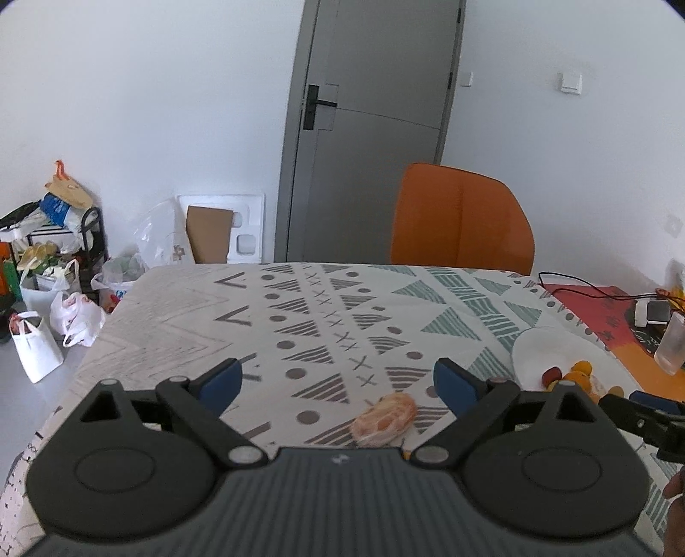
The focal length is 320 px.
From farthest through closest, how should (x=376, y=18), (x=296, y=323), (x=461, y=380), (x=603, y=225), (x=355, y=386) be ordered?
(x=376, y=18) > (x=603, y=225) > (x=296, y=323) > (x=355, y=386) > (x=461, y=380)

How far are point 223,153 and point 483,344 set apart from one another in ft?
4.820

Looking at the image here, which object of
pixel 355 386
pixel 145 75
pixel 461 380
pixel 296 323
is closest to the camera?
pixel 461 380

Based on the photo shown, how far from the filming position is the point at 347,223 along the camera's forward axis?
5.626 ft

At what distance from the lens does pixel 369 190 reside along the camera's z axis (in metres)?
1.658

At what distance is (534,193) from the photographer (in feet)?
3.421

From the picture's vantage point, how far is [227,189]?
148.9 cm

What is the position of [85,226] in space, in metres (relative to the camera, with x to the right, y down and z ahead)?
(-1.254, -0.298, 1.178)

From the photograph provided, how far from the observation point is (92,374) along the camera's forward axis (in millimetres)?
225

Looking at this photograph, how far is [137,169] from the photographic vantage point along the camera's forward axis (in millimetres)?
1296

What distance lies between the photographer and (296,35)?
3.853ft

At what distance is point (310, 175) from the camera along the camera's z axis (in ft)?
5.084

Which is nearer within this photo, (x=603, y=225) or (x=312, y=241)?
(x=603, y=225)

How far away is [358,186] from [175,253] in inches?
38.68

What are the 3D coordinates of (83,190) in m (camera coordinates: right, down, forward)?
(-1.372, -0.516, 1.232)

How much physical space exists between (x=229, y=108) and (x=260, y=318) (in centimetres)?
137.2

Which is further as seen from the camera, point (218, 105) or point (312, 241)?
point (312, 241)

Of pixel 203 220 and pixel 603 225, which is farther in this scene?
pixel 203 220

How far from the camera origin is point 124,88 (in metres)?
1.068

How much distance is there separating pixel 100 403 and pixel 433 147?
1.855 m

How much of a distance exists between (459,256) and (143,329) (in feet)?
2.529

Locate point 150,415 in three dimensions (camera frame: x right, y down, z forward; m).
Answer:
(-0.061, 0.041, 0.083)

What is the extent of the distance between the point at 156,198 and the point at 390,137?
4.146 feet
